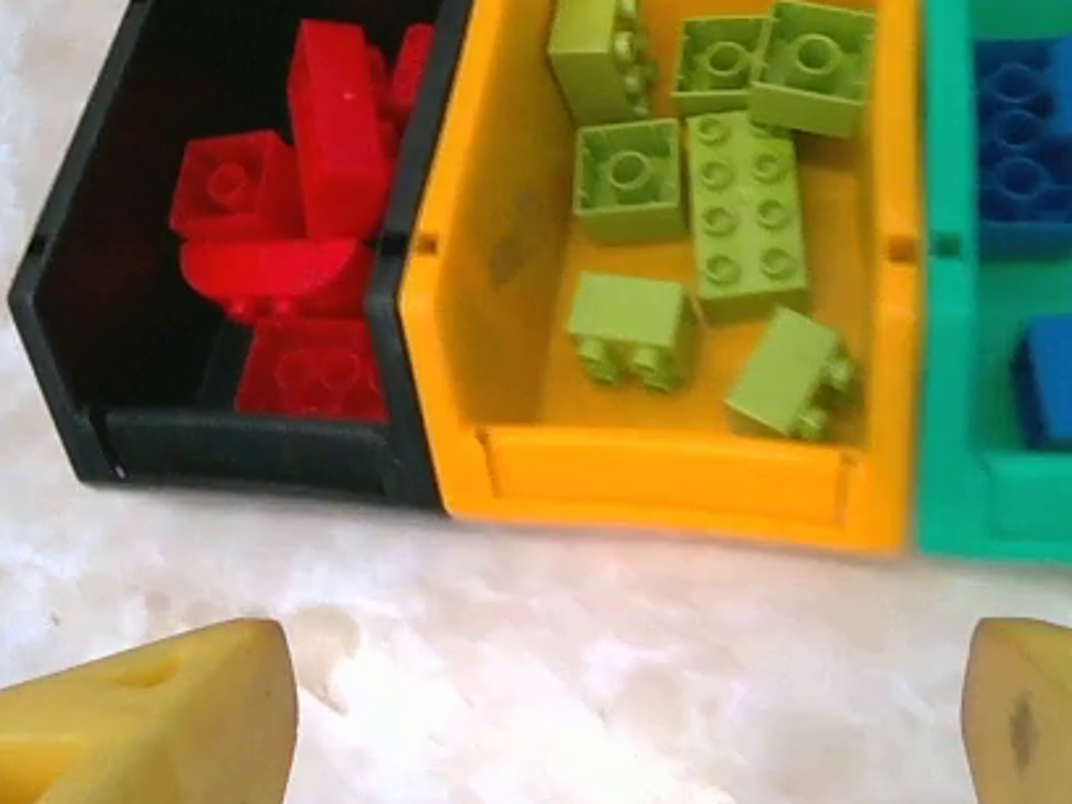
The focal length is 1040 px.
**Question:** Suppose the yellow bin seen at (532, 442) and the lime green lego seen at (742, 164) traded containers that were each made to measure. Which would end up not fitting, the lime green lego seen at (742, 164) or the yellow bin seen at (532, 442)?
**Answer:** The yellow bin.

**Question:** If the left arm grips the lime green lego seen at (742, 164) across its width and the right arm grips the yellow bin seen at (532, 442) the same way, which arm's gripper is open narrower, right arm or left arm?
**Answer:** Left arm.

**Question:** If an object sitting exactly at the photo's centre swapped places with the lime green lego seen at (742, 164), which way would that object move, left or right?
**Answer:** Right.

